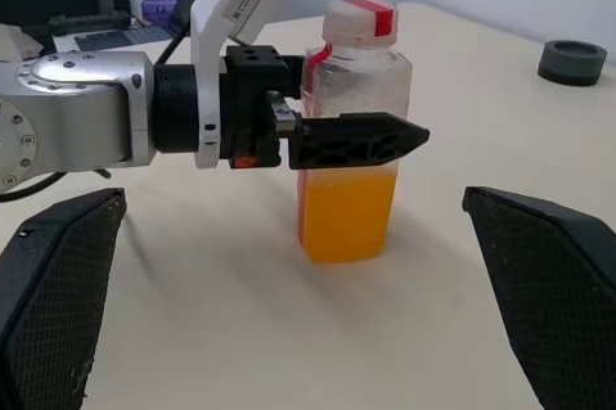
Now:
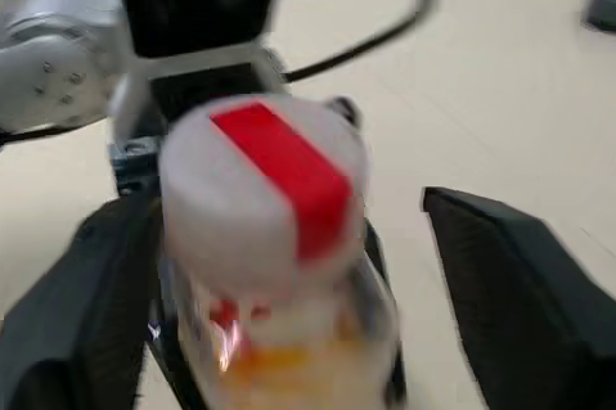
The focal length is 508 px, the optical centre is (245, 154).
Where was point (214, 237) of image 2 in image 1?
moved
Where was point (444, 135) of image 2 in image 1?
[432, 182]
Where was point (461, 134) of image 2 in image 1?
[448, 180]
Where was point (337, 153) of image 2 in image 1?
moved
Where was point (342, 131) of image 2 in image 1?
moved
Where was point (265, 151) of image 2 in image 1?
moved
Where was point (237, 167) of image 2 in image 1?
moved
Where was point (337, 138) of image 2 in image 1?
moved
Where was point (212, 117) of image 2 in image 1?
moved
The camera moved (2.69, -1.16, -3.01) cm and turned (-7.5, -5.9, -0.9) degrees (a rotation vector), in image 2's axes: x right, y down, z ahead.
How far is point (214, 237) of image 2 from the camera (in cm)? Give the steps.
In image 1: it moved, so can't triangulate
Estimated depth ≈ 8.9 cm
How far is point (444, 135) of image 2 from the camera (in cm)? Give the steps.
In image 1: (432, 182)
Lens distortion: small
Corrected for the turn = (432, 182) rotated by (7.5, 5.9, 0.9) degrees = (494, 119)
Disparity in x = 494 - 444 = 50 px
Pixels from centre = 494 - 245 = 249 px
Depth = (focal length × move right - pixels from centre × move ahead) / disparity = (508 × 2.69 - 249 × (-3.01)) / 50 = (1366.52 - (-749.49)) / 50 = 2116.01 / 50 = 42.3 cm
